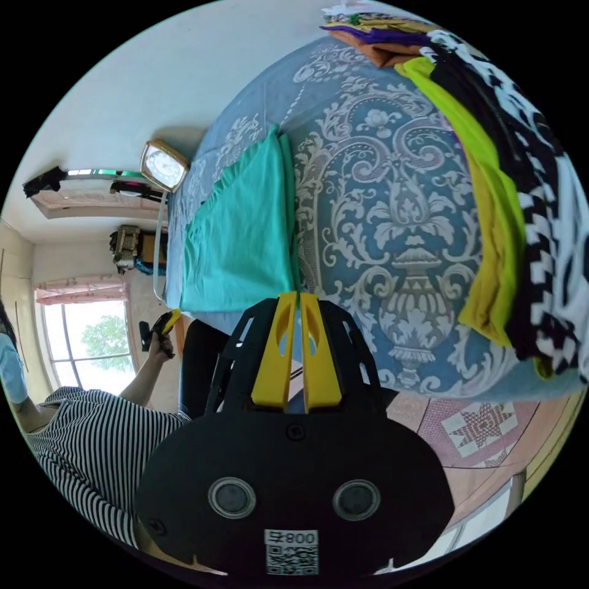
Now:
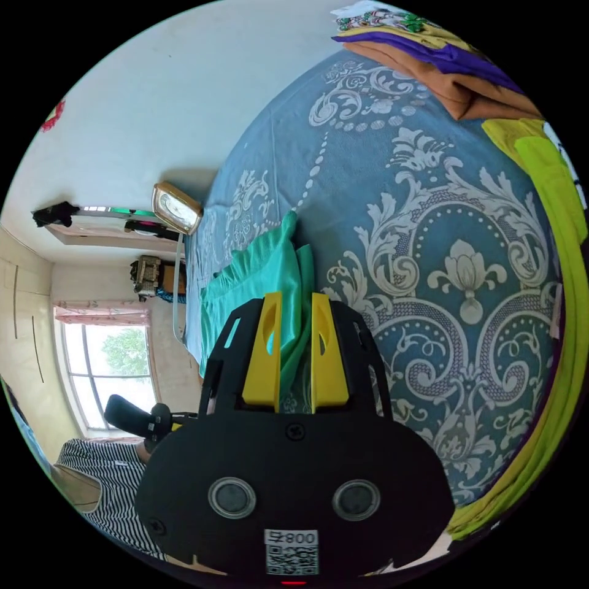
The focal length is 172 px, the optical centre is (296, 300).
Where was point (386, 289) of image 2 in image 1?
[334, 139]
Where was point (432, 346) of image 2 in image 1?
[366, 152]
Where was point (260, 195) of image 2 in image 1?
[251, 129]
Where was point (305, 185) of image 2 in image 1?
[287, 113]
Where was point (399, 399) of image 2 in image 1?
[353, 190]
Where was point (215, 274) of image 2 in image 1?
[202, 202]
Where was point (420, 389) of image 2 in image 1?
[366, 176]
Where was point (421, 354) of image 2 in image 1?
[360, 158]
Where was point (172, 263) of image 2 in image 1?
[152, 232]
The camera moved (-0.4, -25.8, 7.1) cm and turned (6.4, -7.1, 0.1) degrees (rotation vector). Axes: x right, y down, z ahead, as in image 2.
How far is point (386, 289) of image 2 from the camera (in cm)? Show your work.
Match in image 1: (334, 139)
Lens distortion: too large to triangulate
Estimated depth ≈ 18.3 cm
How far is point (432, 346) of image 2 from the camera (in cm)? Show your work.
Match in image 1: (366, 152)
Lens distortion: too large to triangulate
Estimated depth ≈ 13.9 cm
